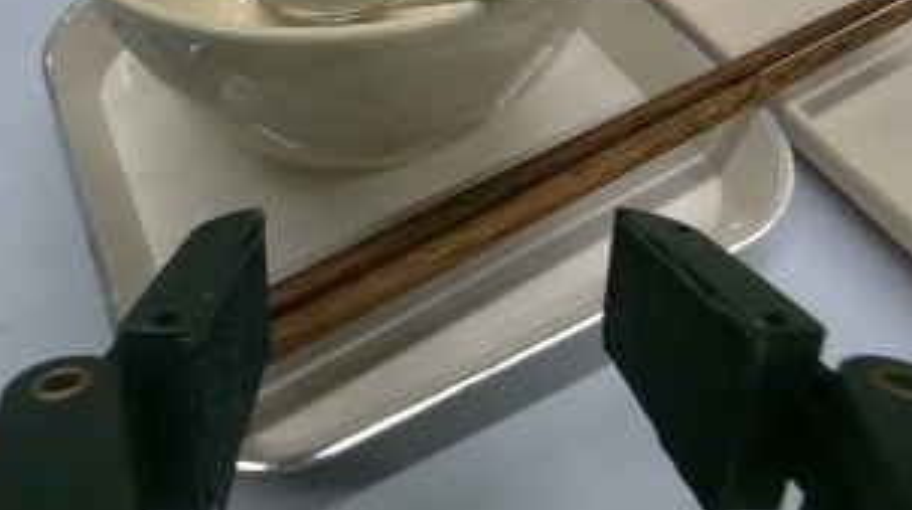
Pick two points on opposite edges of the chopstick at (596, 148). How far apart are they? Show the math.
Physical span ≈ 1.2 cm
Edges: (587, 130), (611, 178)
Span in the image = √((611 − 587)² + (178 − 130)²) = 54 px
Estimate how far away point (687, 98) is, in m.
0.151
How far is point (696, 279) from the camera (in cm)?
7.7
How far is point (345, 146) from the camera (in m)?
0.131
